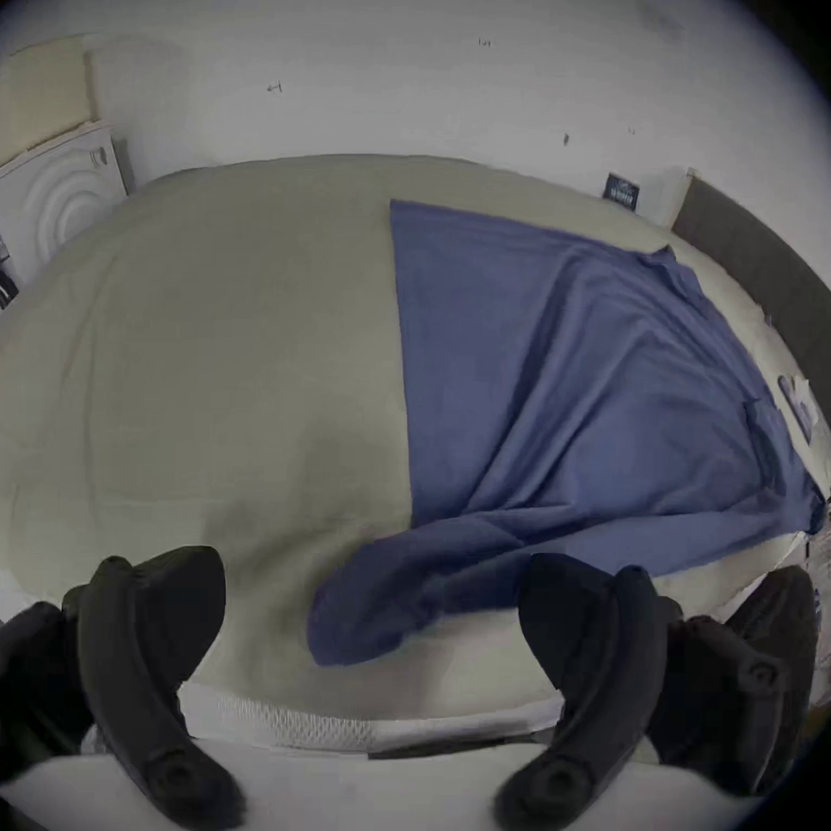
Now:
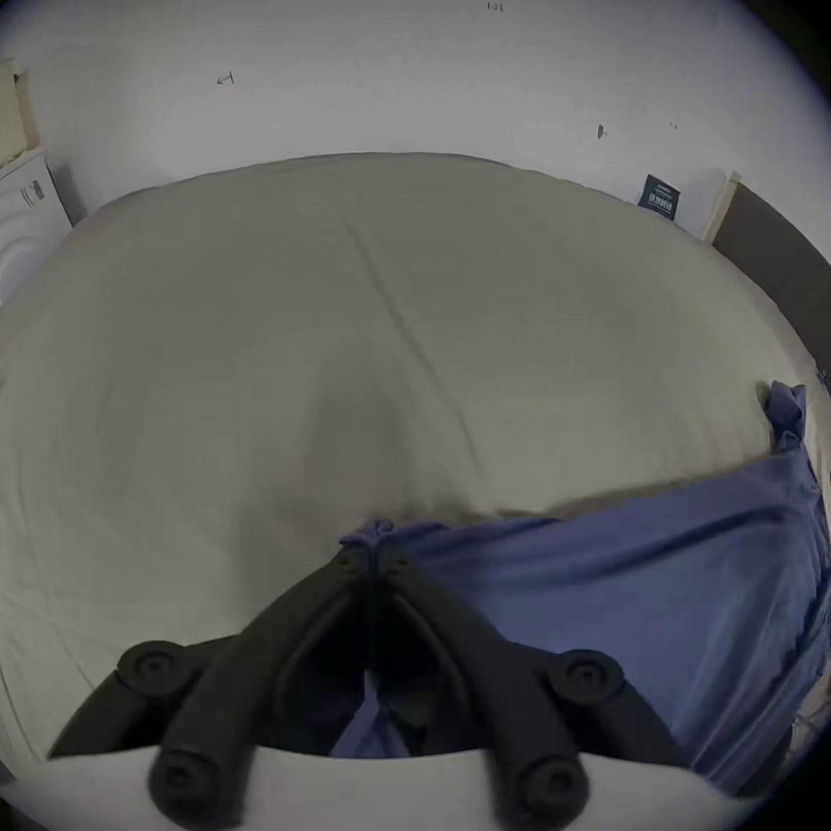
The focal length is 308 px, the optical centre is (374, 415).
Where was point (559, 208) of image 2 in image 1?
[520, 189]
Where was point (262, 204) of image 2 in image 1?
[319, 176]
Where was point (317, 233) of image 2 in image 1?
[364, 188]
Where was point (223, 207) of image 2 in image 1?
[289, 176]
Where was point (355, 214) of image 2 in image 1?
[385, 183]
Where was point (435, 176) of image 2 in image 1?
[433, 169]
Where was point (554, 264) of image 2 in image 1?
[502, 208]
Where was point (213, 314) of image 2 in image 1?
[316, 210]
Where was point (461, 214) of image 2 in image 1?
[449, 186]
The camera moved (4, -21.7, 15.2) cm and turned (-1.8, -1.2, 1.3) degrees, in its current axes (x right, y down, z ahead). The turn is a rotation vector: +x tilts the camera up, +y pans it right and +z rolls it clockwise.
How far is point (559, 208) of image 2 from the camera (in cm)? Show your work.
In image 1: (520, 189)
Lens distortion: too large to triangulate
Depth by eye ~ 36.7 cm
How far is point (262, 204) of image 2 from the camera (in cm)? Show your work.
In image 1: (319, 176)
Lens distortion: too large to triangulate
Depth by eye ~ 33.7 cm
